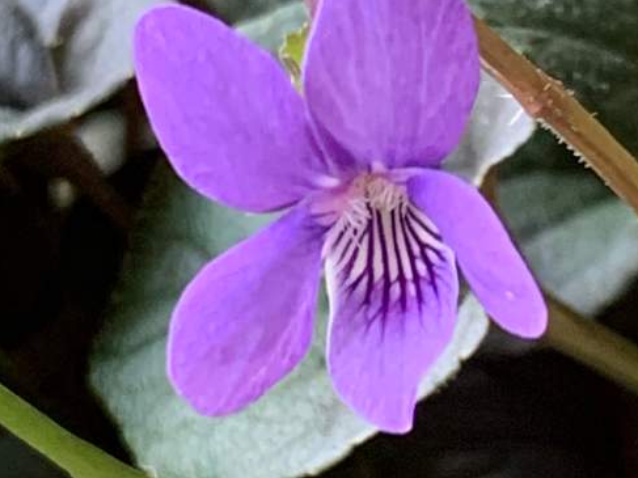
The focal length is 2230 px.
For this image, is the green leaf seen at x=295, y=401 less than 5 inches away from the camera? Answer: yes
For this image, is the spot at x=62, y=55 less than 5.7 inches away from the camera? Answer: yes
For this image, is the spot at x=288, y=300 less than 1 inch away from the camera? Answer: no
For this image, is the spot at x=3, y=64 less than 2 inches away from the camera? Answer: no
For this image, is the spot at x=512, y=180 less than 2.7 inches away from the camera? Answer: no
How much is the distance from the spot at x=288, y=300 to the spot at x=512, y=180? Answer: 0.03 metres
